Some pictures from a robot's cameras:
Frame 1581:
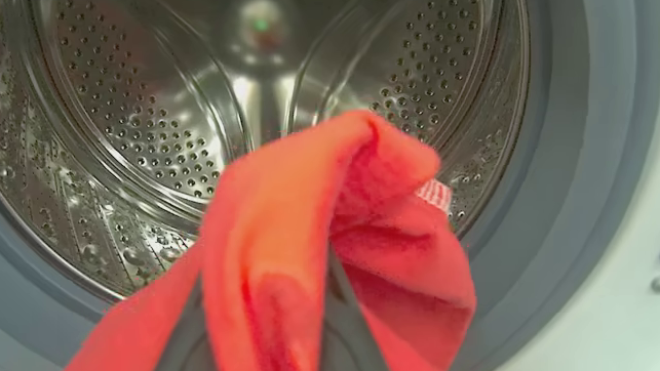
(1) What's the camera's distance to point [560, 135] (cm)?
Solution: 20.4 cm, roughly.
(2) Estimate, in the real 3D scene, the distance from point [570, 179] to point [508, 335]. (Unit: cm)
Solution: Roughly 7.6 cm in a straight line.
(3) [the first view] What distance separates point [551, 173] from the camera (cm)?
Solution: Roughly 21.3 cm.
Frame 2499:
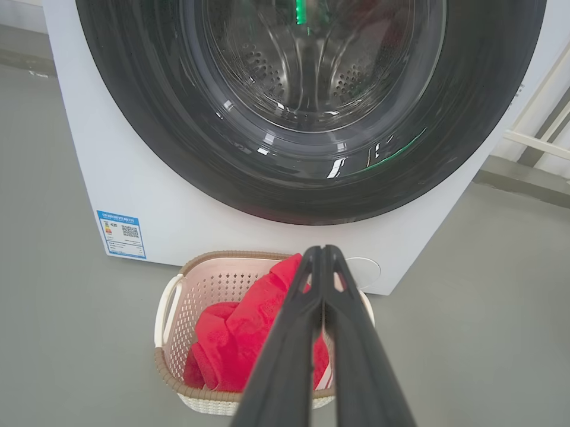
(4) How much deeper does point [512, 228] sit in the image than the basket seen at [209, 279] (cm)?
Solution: It's 50.9 cm deeper.
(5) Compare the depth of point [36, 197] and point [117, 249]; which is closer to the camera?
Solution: Point [117, 249] is closer to the camera.
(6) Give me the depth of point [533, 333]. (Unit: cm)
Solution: 63.8 cm.
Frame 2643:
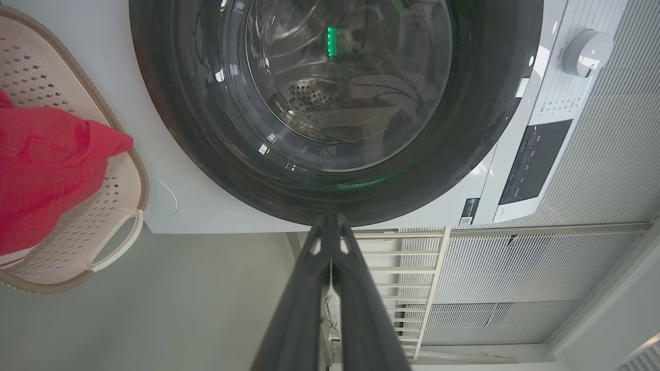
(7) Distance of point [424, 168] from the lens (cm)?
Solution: Looks like 37.1 cm.
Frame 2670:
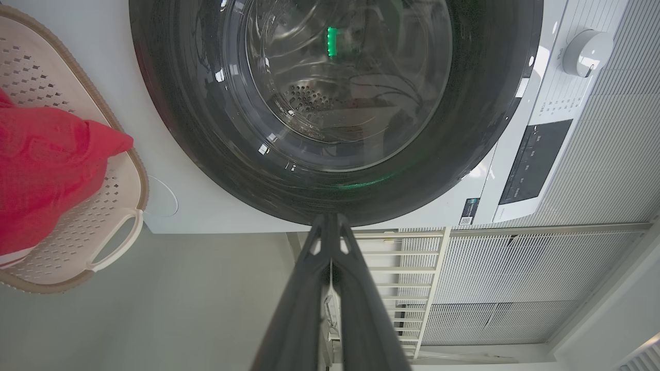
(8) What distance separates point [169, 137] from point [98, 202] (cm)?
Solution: I'd say 14.1 cm.
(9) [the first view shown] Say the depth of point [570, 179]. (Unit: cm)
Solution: Looks like 20.2 cm.
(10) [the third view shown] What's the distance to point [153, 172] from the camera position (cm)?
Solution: That's 44.0 cm.
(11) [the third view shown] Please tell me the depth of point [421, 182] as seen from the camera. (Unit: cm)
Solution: The camera is 37.6 cm from point [421, 182].
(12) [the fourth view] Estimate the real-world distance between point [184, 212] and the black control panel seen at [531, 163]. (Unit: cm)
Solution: About 62.1 cm.
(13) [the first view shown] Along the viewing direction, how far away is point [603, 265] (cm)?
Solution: Maybe 22.3 cm.
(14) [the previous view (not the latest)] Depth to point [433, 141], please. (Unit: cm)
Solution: I'd say 35.9 cm.
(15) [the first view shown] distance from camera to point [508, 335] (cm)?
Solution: Somewhere near 23.3 cm.
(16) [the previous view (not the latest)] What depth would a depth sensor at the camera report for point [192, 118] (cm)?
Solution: Somewhere near 34.2 cm.
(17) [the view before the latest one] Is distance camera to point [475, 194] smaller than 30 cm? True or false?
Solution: False
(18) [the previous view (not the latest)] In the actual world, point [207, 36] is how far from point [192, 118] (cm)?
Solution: Roughly 10.8 cm.
